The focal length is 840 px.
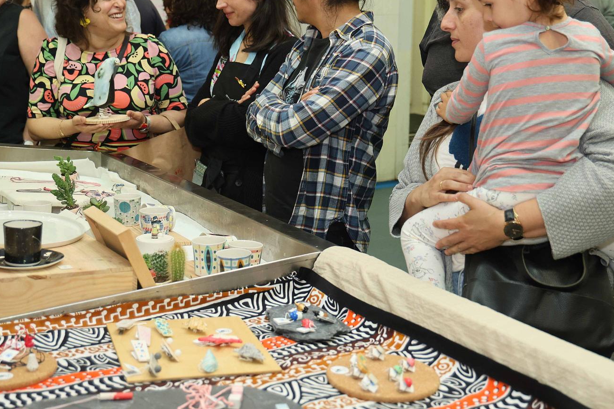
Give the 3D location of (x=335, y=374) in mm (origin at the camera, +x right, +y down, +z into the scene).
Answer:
(49, 289, 1435)

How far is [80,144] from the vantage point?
10.8 feet

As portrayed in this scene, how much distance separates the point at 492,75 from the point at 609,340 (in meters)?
0.63

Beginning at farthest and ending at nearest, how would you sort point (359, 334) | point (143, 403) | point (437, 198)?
point (437, 198), point (359, 334), point (143, 403)

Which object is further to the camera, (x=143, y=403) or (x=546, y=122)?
(x=546, y=122)

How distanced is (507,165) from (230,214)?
31.1 inches

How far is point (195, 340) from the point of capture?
61.3 inches

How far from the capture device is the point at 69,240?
77.1 inches

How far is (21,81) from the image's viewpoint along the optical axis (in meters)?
3.71

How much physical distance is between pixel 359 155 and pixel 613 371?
140cm

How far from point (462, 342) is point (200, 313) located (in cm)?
54

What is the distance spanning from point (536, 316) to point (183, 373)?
781 mm

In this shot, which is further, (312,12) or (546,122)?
(312,12)

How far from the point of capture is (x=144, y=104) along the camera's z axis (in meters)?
3.29

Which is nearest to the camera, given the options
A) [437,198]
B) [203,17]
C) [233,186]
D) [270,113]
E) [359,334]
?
[359,334]

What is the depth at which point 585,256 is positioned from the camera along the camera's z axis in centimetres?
188

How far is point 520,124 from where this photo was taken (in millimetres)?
1827

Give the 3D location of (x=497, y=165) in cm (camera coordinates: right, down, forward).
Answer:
(43, -9, 188)

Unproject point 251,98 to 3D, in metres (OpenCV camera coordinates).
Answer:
(-0.19, -0.37, 2.89)

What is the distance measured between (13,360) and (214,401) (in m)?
0.37

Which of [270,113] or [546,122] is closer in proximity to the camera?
[546,122]

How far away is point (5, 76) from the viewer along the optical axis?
3644 millimetres

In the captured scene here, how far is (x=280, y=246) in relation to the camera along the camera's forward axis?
2054mm
